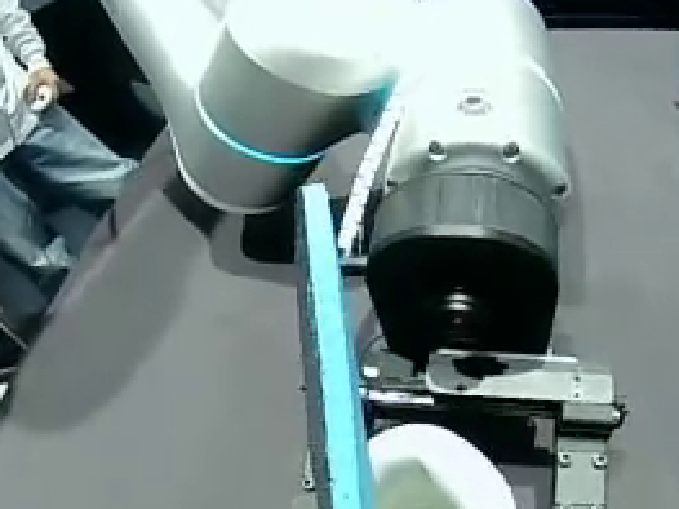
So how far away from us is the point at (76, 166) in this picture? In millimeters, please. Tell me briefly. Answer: Along the camera's viewing axis, the point at (76, 166) is 1318 mm out.
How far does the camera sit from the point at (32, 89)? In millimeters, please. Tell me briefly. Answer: In this image, the depth of the point at (32, 89) is roughly 1211 mm.
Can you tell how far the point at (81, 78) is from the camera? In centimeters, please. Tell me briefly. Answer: From the viewpoint of this photo, the point at (81, 78) is 257.0 cm away.
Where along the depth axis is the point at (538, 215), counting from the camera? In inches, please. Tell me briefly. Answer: Along the camera's viewing axis, the point at (538, 215) is 6.9 in out.
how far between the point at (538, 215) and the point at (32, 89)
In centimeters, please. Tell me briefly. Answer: distance from the point at (538, 215) to the point at (32, 89) is roughly 140.7 cm
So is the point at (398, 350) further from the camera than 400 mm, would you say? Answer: no
